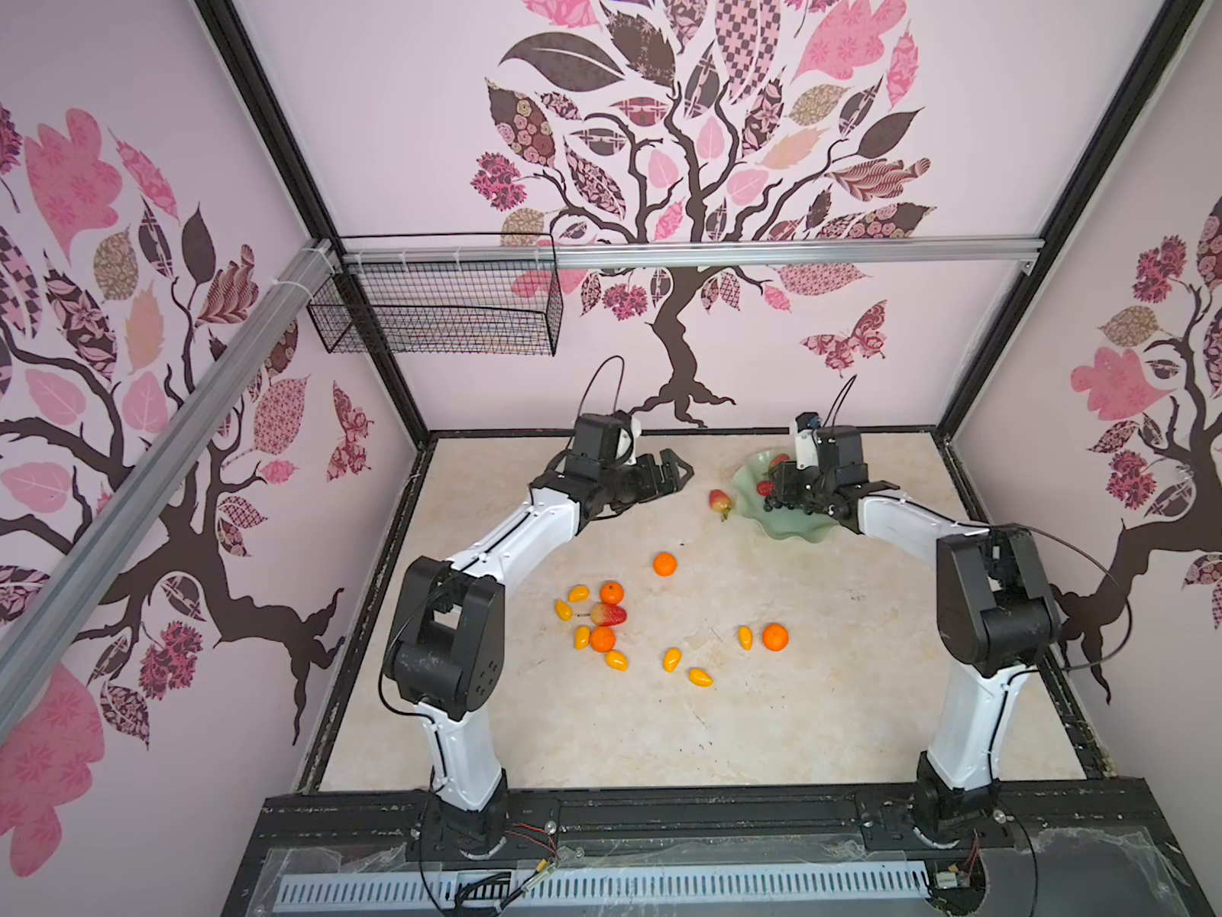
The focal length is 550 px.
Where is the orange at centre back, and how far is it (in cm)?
(665, 564), 99.4 cm
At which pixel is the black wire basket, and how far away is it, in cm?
(433, 295), 95.8 cm
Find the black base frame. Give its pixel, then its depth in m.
(1049, 848), 0.740 m
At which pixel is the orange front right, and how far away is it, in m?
(774, 636), 0.913 m
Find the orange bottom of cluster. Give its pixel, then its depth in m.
(602, 639), 0.906 m
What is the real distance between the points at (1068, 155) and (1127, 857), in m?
1.01
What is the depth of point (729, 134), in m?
0.82
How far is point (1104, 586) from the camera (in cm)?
86.0
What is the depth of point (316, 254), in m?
0.86
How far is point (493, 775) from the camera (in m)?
0.65
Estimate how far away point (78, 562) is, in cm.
51.5
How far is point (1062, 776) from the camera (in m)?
0.80
